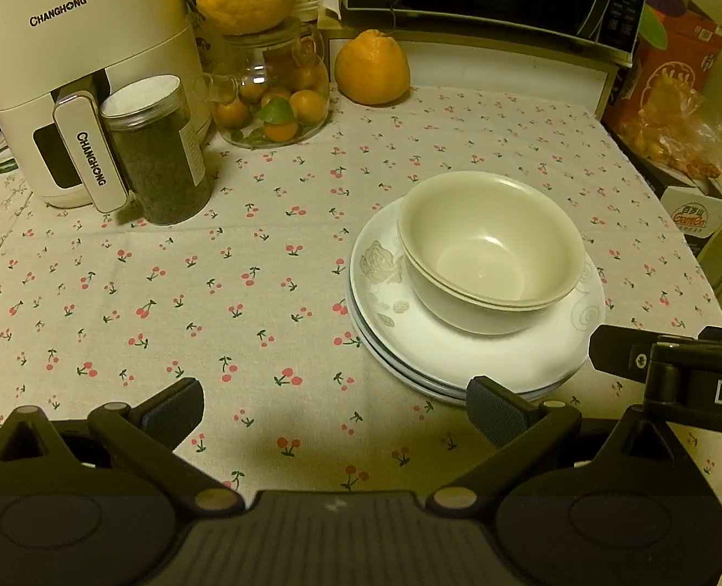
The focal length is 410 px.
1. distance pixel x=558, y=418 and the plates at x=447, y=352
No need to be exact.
about 15cm
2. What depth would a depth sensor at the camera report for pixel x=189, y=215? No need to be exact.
about 33cm
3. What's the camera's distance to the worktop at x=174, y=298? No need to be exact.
about 28cm
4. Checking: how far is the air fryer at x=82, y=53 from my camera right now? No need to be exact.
about 23cm
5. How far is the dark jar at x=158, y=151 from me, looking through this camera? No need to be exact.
about 28cm
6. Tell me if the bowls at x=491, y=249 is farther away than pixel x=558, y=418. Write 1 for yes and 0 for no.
1
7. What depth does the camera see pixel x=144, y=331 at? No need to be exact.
about 26cm
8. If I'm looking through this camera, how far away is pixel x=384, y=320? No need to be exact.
about 25cm
